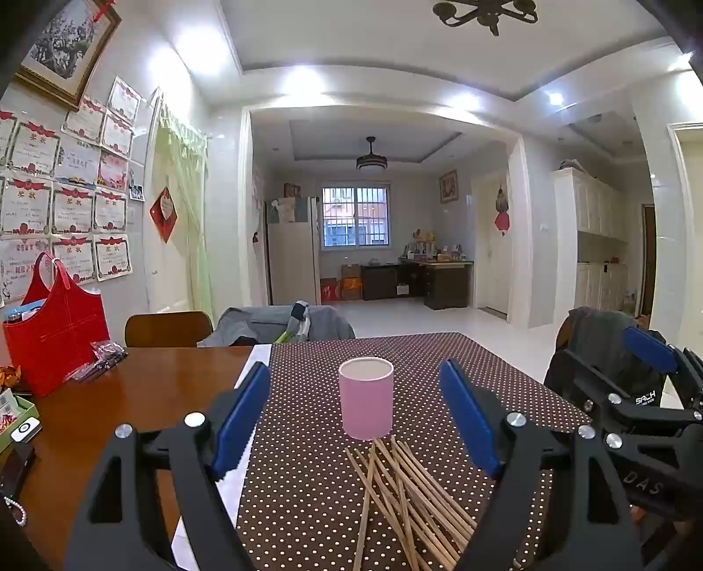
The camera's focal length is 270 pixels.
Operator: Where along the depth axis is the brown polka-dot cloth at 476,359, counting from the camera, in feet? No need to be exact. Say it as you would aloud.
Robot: two feet
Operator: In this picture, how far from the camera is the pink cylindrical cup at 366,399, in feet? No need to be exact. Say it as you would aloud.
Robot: one foot
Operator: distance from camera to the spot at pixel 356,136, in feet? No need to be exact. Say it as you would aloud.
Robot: twelve feet
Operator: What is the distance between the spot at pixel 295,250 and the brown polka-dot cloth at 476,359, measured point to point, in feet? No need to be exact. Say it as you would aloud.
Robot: eleven feet
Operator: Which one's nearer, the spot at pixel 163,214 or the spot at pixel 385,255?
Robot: the spot at pixel 163,214
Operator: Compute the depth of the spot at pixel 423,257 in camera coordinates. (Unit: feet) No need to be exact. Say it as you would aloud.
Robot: sixteen feet
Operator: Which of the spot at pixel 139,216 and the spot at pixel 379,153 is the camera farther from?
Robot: the spot at pixel 379,153
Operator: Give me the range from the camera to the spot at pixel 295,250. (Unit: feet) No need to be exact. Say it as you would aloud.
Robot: twelve feet
